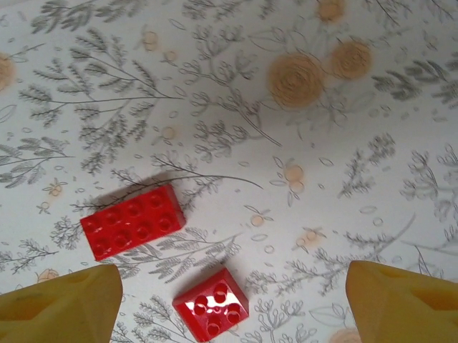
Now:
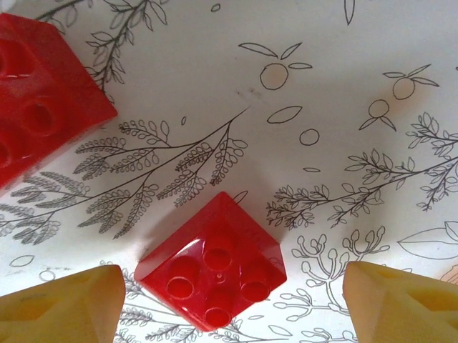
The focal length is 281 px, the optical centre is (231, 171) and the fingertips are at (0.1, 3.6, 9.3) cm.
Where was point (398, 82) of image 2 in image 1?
[309, 232]
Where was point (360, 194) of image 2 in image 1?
[291, 281]
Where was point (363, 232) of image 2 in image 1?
[291, 302]
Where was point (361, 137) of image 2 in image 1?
[292, 253]
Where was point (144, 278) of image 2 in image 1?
[178, 304]
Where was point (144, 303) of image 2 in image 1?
[168, 325]
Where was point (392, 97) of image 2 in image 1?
[306, 238]
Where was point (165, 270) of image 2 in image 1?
[192, 301]
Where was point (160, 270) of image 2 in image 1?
[190, 301]
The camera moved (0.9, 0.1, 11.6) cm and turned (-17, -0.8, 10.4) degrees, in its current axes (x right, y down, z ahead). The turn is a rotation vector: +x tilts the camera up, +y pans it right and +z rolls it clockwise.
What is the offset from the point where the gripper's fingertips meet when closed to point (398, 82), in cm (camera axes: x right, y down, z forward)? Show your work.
In image 1: (309, 232)
Lens distortion: small
Corrected for the turn = (309, 232) rotated by (17, 0.8, -10.4) degrees = (314, 133)
Shift in x = 314 - 398 = -84 px
Pixels from centre = 314 - 231 = 83 px
Depth = (focal length × move right - pixels from centre × move ahead) / shift = (281 × 0.9 - 83 × 11.6) / (-84) = (252.9 - 962.8) / (-84) = -709.9 / (-84) = 8.5 cm
Right of the camera = (x - centre x) × depth / focal length = (398 - 231) × 8.5 / 281 = 5.1 cm
Down from the camera = (y - centre y) × depth / focal length = (82 - 171) × 8.5 / 281 = -2.7 cm
From the fingertips = (right, down, depth) - fingertips = (5.1, -2.7, 8.5) - (0.1, 3.6, 9.3) = (5.0, -6.3, -0.8) cm
Between the fingers? no
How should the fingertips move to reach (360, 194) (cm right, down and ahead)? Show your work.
In image 1: (291, 281)
Lens distortion: small
Corrected for the turn = (291, 281) rotated by (17, 0.8, -10.4) degrees = (302, 181)
Shift in x = 302 - 360 = -58 px
Pixels from centre = 302 - 231 = 71 px
Depth = (focal length × move right - pixels from centre × move ahead) / shift = (281 × 0.9 - 71 × 11.6) / (-58) = (252.9 - 823.6) / (-58) = -570.7 / (-58) = 9.8 cm
Right of the camera = (x - centre x) × depth / focal length = (360 - 231) × 9.8 / 281 = 4.5 cm
Down from the camera = (y - centre y) × depth / focal length = (194 - 171) × 9.8 / 281 = 0.8 cm
From the fingertips = (right, down, depth) - fingertips = (4.5, 0.8, 9.8) - (0.1, 3.6, 9.3) = (4.4, -2.8, 0.5) cm
Between the fingers? no
